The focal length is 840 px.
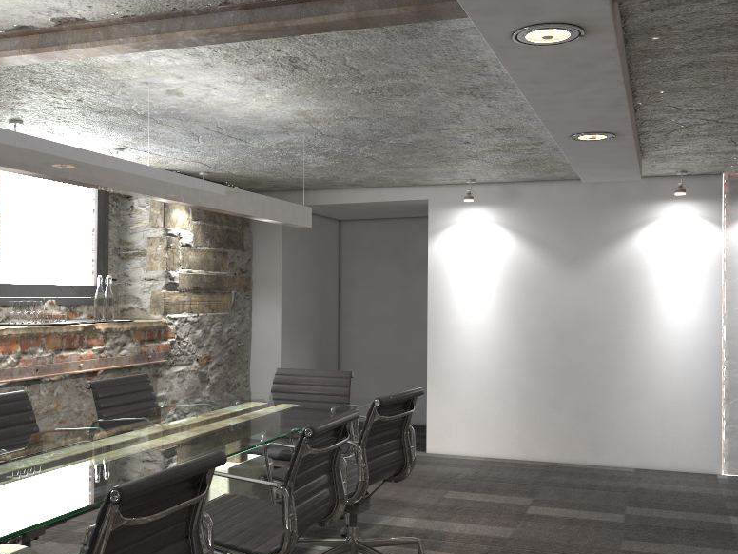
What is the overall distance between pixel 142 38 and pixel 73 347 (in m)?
2.86

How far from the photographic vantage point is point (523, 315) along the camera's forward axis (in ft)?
21.4

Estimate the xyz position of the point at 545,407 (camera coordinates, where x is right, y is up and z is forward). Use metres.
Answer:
(1.35, -1.00, 6.45)

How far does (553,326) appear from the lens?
21.1ft

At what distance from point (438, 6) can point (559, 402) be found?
4569 mm

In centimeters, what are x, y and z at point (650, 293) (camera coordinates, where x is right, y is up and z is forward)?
(207, -12, 622)

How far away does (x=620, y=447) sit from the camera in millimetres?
6267

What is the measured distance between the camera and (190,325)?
20.8 ft

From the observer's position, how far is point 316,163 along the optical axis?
18.7 ft

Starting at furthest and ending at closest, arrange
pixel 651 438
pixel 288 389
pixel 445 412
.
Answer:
pixel 445 412 → pixel 651 438 → pixel 288 389

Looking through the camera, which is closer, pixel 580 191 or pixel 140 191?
pixel 140 191

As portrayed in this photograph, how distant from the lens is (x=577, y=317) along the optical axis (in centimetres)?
639

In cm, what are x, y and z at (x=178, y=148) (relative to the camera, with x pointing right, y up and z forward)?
(-117, 79, 516)

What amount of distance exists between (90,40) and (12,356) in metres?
2.38

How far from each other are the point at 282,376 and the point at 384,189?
2551mm

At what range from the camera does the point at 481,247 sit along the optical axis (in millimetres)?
6644

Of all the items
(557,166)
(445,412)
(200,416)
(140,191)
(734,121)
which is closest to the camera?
(140,191)

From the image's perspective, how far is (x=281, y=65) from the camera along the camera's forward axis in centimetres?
329

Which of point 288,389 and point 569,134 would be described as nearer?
point 569,134

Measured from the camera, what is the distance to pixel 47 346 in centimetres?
483

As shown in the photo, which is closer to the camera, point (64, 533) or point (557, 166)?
point (64, 533)

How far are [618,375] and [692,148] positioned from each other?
6.31 ft

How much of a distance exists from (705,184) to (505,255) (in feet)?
5.00
